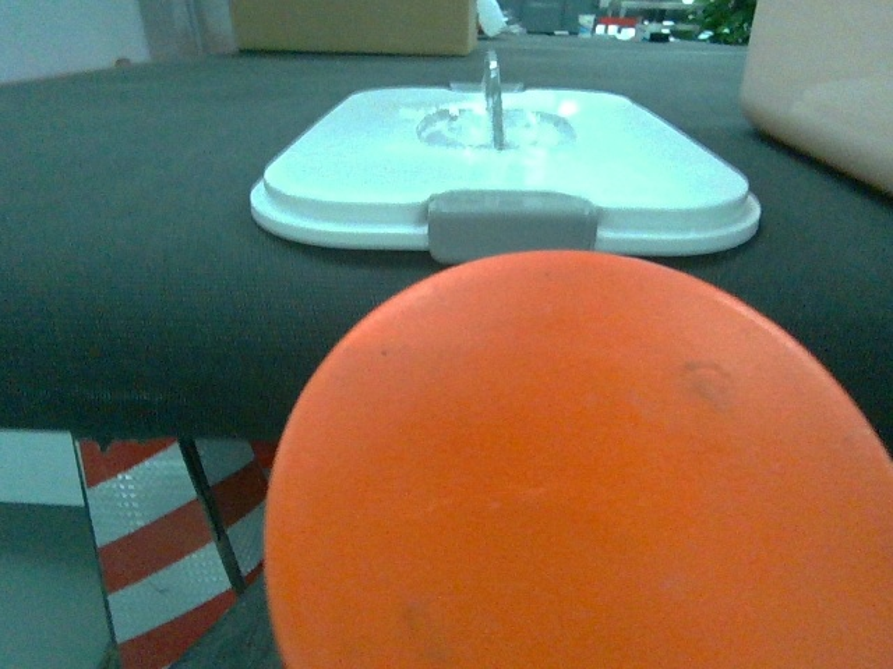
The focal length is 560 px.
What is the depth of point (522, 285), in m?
0.076
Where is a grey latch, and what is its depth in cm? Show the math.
Location: (472, 223)
Endpoints: (429, 227), (596, 227)
Apparent size = 596 - 429 = 167 px
Physical size ≈ 6.4 cm
Depth = focal length · physical size / apparent size = 560 · 6.4 / 167 = 21.5 cm
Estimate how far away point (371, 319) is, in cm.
7.4
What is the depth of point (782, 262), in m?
0.234
